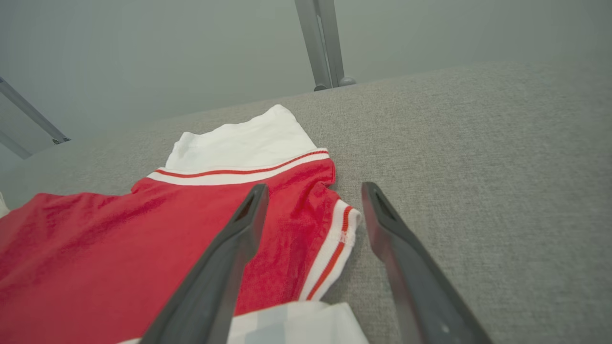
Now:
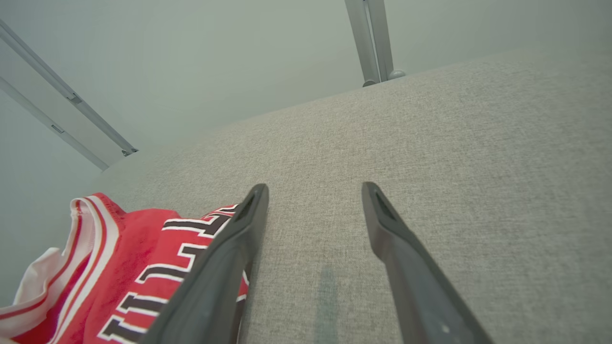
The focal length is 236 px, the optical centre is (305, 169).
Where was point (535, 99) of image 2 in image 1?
[444, 128]
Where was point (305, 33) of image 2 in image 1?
[255, 31]
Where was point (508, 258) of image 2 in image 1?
[374, 316]
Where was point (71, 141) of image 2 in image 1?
out of view
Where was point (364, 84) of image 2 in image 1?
[315, 88]
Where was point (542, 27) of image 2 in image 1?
[482, 51]
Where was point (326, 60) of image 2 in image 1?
[277, 61]
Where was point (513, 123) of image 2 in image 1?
[417, 153]
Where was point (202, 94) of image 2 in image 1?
[143, 84]
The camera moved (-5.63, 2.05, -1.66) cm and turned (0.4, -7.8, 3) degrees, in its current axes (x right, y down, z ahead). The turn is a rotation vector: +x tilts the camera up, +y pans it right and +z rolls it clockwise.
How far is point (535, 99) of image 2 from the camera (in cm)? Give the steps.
Same point in image 1: (444, 128)
Lens distortion: too large to triangulate
Depth ≈ 18.4 cm
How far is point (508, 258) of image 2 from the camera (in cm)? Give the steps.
Same point in image 1: (374, 316)
Lens distortion: too large to triangulate
Depth ≈ 11.8 cm
